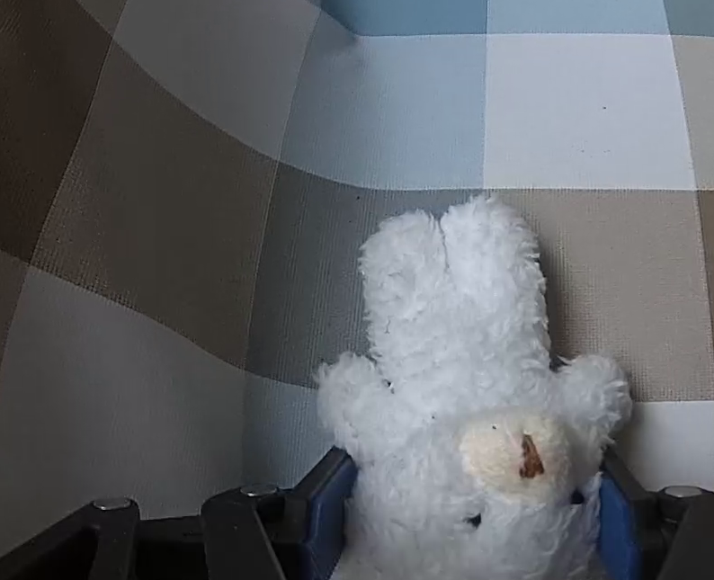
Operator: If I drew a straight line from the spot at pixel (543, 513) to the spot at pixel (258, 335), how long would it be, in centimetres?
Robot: 8.5 centimeters
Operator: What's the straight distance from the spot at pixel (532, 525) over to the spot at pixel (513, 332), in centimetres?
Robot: 4.2 centimeters
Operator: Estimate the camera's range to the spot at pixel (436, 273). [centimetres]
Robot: 14.4 centimeters
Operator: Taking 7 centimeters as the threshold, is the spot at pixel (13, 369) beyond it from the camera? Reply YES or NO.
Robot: YES
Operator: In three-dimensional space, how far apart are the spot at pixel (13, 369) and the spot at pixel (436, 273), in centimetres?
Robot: 8.9 centimeters
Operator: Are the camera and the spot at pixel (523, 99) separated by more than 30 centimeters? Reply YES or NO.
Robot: NO
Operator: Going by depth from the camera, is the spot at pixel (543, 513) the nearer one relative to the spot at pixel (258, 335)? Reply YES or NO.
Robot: YES
